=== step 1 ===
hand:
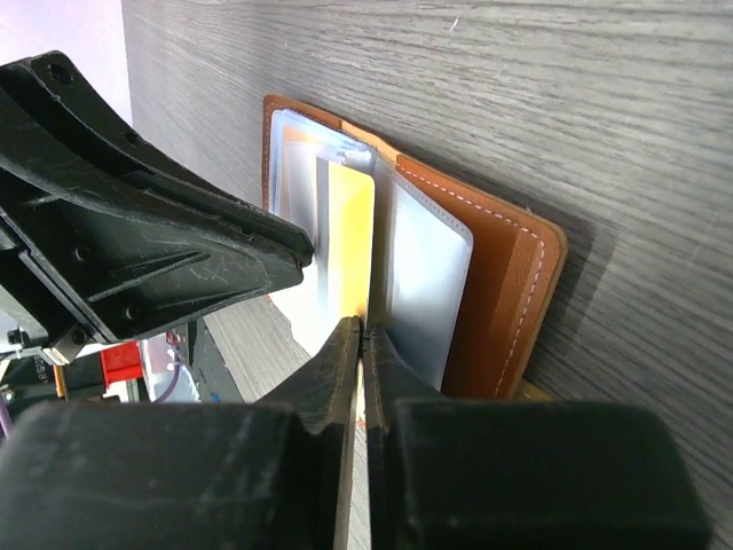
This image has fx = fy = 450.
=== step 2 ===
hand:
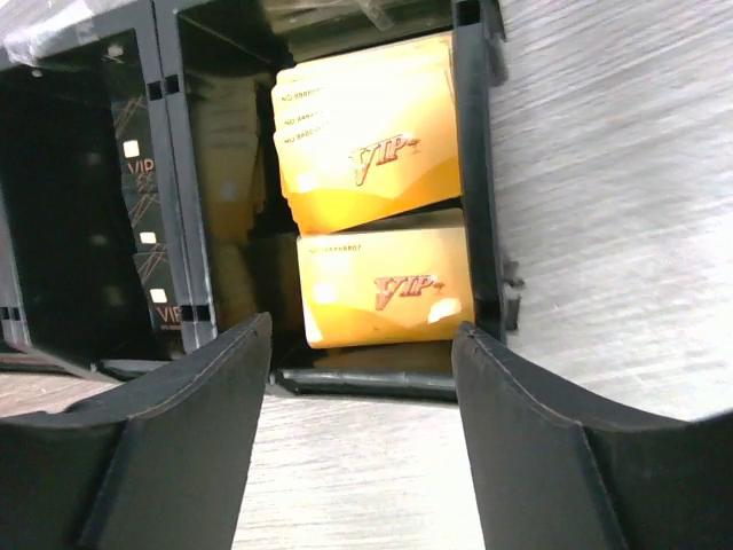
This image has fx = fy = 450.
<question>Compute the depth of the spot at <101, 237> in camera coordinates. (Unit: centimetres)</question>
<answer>26.5cm</answer>
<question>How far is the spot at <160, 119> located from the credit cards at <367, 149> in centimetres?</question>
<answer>8.6cm</answer>
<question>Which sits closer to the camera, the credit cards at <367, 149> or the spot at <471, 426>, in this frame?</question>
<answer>the spot at <471, 426></answer>
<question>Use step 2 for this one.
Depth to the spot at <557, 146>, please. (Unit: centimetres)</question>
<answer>20.0cm</answer>
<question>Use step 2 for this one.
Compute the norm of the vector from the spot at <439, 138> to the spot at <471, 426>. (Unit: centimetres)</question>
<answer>12.0cm</answer>
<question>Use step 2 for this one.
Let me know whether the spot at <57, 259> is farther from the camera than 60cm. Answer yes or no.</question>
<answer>no</answer>
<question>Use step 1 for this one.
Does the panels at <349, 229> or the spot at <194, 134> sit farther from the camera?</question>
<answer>the spot at <194, 134></answer>
